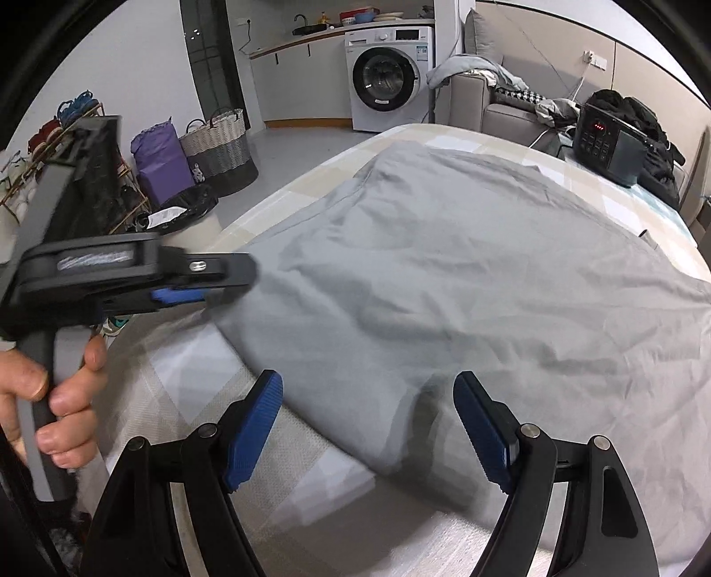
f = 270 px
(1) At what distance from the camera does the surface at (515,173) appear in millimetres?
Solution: 266 mm
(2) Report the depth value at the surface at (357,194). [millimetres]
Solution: 245 mm
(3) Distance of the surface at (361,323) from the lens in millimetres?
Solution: 161 mm
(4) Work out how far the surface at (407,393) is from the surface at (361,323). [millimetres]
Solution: 49 mm
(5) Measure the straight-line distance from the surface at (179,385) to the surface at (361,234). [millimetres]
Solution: 183 mm
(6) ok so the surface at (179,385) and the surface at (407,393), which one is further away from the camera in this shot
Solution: the surface at (179,385)
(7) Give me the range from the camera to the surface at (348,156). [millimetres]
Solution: 348 mm
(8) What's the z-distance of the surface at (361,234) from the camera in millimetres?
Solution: 207 mm
